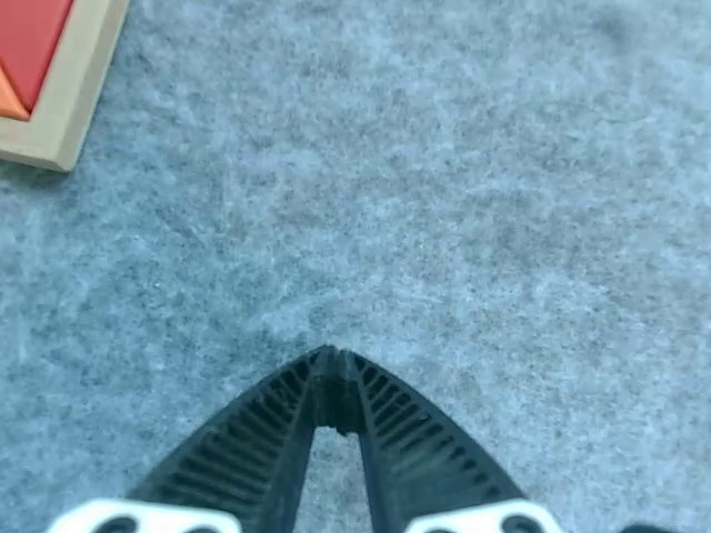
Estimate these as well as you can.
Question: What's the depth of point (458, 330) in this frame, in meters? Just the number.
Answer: 0.138

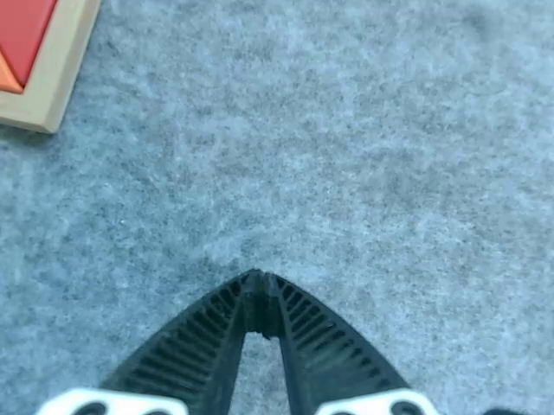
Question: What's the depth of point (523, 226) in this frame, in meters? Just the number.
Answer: 0.141

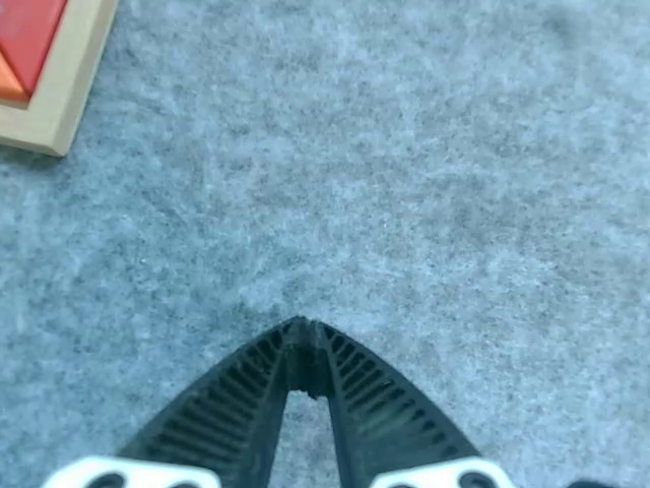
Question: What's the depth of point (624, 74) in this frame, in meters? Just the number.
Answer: 0.151

